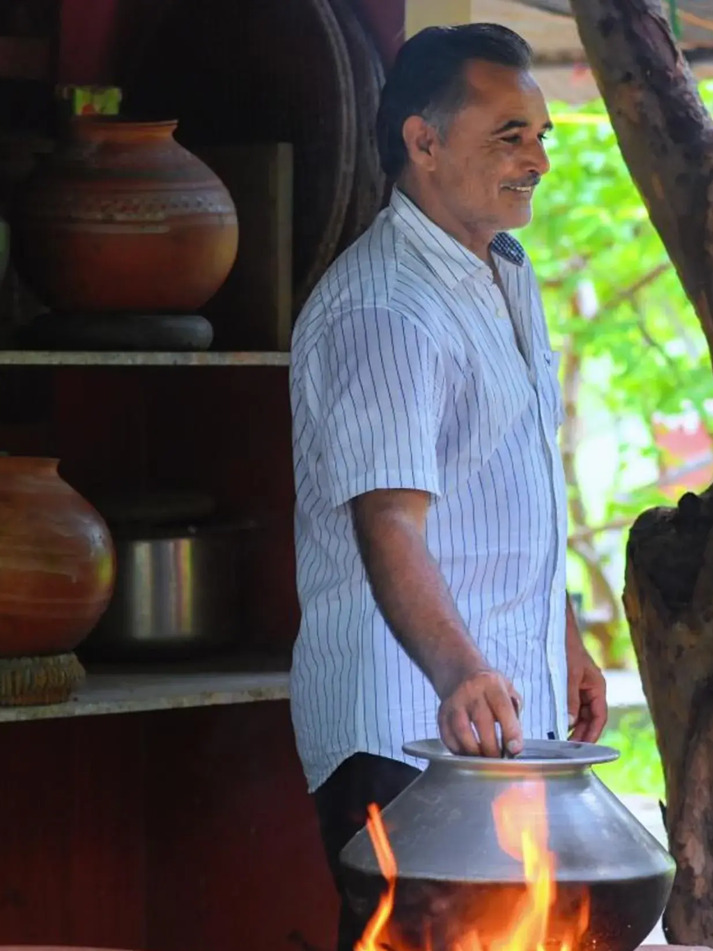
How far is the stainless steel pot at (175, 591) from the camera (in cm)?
393.8
